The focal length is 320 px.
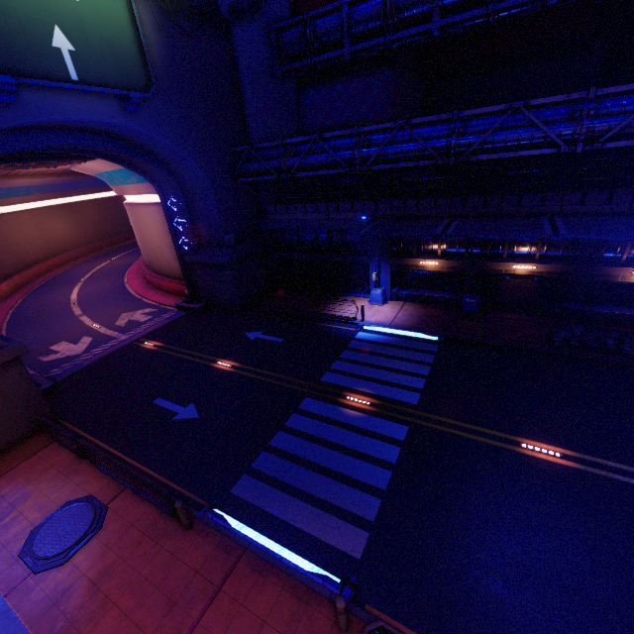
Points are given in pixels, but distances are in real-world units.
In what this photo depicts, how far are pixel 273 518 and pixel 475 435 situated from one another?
7458mm

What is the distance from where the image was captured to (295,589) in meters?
7.66

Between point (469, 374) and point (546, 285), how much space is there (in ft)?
26.0

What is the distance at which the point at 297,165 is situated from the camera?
64.4 ft

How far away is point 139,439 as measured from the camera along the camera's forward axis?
1295 cm

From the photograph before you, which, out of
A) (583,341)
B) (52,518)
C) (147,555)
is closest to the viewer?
(147,555)

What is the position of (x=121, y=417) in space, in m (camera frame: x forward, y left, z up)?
(14.27, 8.81, -4.53)

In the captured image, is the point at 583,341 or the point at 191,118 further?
the point at 191,118

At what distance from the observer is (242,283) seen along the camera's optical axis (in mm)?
23703

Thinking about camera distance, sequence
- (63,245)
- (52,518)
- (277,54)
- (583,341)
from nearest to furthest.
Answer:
(52,518)
(583,341)
(277,54)
(63,245)

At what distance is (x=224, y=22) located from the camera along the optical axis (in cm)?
1930

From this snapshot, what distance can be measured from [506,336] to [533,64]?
19.6m

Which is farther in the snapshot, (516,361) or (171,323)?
(171,323)

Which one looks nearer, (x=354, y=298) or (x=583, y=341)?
(x=583, y=341)

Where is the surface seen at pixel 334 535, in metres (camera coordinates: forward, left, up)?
(8.86, -0.48, -6.10)

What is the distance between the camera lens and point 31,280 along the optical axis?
3812cm

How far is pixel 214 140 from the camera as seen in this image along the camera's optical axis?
20.3m

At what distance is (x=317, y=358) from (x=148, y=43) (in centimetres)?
1822

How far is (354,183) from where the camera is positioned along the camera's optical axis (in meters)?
21.2

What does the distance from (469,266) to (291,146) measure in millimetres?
13454

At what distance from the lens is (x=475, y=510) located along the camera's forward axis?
9070mm

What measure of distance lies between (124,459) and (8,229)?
41.0m

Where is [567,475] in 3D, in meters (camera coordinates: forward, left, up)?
(9.71, -7.66, -4.87)
